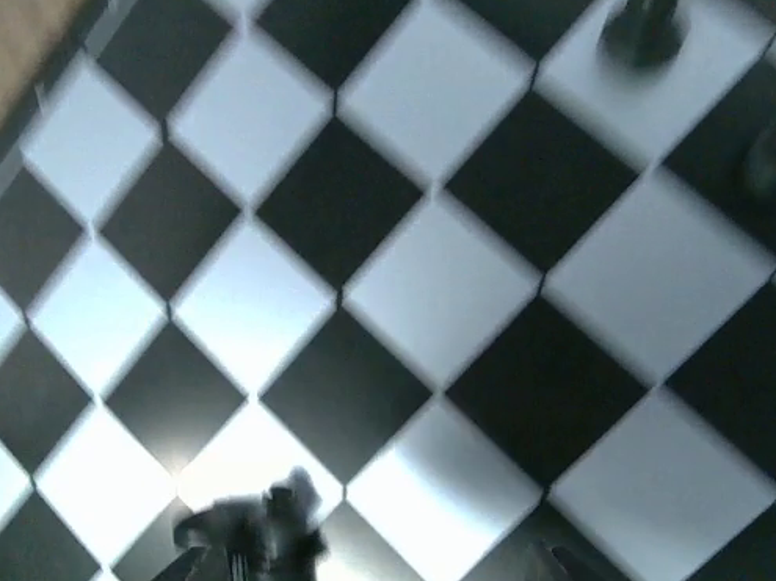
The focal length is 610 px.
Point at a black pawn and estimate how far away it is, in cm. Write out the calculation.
Location: (643, 33)
Endpoints: (605, 28), (682, 28)
Apparent size = 682 - 605 = 77 px
Actual size ≈ 1.4 cm
Depth = focal length × actual size / apparent size = 610 × 1.4 / 77 = 11.1 cm
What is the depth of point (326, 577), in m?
0.145
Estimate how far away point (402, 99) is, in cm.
13.7
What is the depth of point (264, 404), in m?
0.148
